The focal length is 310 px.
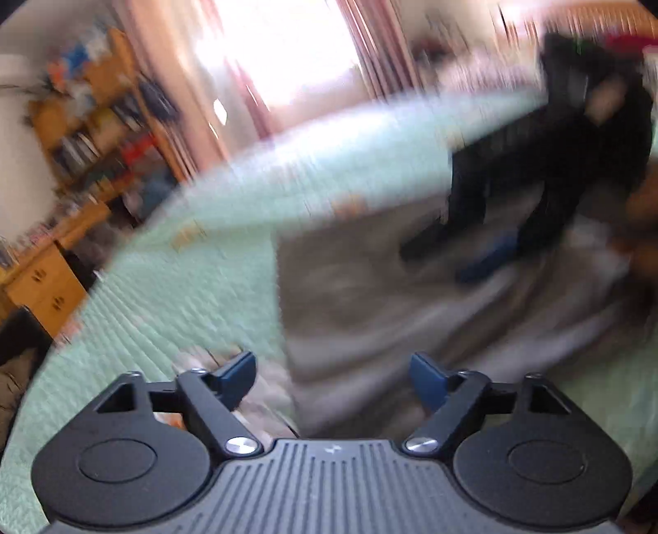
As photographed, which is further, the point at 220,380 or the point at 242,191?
the point at 242,191

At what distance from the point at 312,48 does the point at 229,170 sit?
5.555 feet

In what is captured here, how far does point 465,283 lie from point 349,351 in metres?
0.096

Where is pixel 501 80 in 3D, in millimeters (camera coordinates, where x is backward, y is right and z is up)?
(-1041, 784, 953)

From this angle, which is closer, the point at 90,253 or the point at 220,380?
the point at 220,380

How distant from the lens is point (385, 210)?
0.954ft

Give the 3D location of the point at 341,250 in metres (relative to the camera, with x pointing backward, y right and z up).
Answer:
(-0.275, 0.007, 0.030)

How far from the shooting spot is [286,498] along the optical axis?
46 mm

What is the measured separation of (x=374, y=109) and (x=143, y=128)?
162.7 centimetres

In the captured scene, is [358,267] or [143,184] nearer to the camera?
[358,267]

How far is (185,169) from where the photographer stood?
203.3cm

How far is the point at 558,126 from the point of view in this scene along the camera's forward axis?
100 mm

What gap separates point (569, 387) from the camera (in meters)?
0.127

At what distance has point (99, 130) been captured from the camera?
1581mm

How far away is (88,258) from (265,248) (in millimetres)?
1999

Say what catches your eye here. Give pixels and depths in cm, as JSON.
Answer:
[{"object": "quilt", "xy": [165, 288], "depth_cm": 43.1}, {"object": "trousers", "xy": [411, 312], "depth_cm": 20.5}]

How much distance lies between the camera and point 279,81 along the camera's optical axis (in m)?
2.089

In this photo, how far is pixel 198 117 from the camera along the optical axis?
6.384 ft
